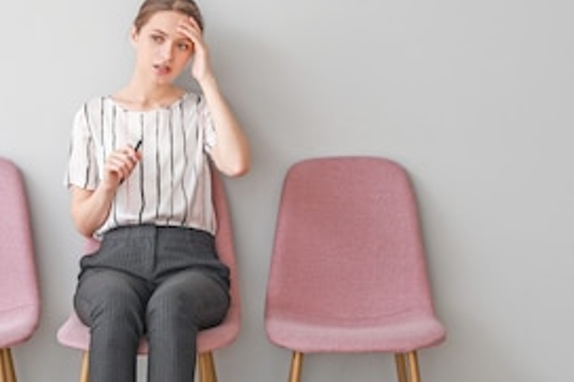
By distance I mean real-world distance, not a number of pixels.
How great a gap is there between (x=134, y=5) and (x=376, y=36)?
0.66m

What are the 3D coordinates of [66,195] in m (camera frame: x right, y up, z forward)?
(-0.60, -0.01, 3.23)

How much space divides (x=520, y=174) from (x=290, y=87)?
67 cm

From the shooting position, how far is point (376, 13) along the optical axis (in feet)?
10.6

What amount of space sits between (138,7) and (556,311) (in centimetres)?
140

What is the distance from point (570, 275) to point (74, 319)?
4.40 ft

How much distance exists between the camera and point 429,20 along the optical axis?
10.7ft

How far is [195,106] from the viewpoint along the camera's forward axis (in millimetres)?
3126

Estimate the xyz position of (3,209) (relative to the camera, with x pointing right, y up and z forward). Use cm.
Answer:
(-75, -5, 318)

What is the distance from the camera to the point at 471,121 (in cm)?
328

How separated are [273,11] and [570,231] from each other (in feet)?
3.29

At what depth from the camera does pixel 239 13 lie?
3215 mm

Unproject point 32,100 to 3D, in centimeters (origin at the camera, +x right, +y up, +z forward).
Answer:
(-68, 24, 320)

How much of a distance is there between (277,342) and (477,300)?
2.19 ft

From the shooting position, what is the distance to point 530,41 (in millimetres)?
3274

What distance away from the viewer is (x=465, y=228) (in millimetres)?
3314

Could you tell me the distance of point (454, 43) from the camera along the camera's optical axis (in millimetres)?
3263

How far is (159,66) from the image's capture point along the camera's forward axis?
3.06 m
